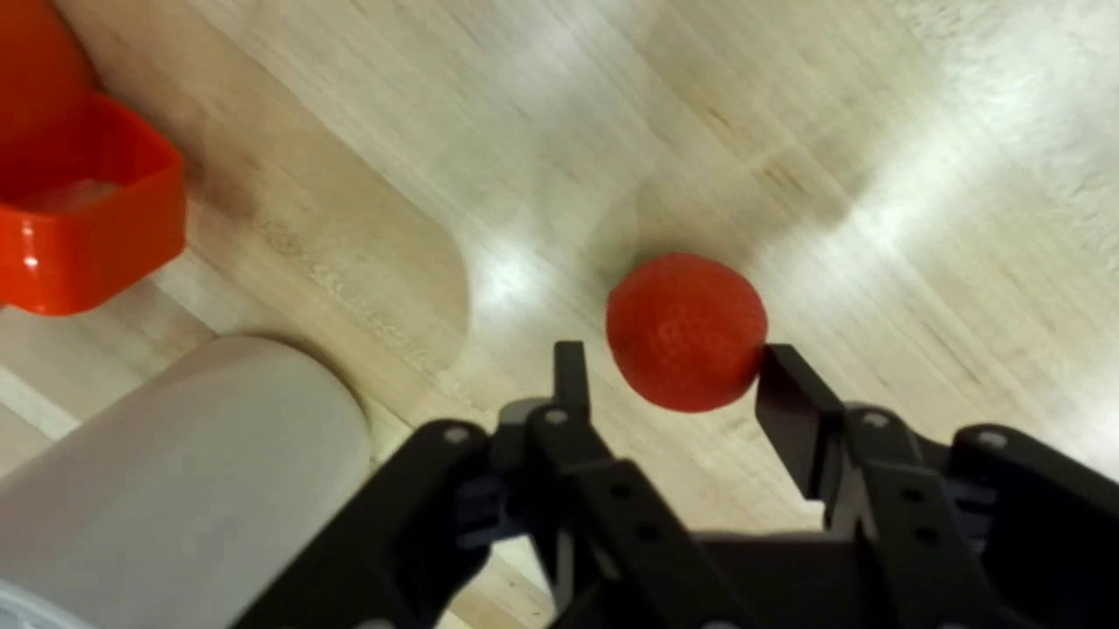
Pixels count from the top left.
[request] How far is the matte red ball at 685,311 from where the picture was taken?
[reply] 0.159m.
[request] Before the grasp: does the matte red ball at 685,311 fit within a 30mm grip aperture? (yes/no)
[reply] No.
